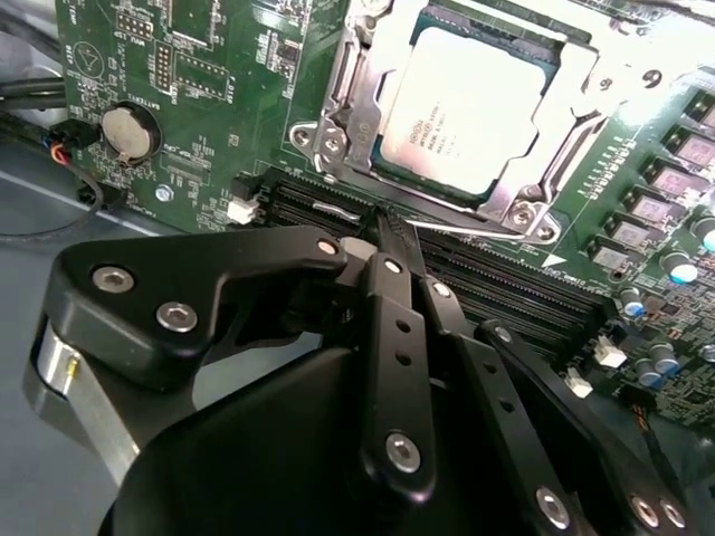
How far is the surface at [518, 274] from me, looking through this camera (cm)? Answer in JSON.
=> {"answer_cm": 17.0}
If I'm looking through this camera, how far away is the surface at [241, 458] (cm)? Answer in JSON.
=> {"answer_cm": 6.2}
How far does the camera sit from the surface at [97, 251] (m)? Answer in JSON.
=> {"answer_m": 0.078}
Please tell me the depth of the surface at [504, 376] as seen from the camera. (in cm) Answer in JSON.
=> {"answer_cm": 9.6}
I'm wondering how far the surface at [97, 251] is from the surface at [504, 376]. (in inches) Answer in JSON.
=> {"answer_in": 3.3}
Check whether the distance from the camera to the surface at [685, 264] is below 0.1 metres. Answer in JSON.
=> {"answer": false}
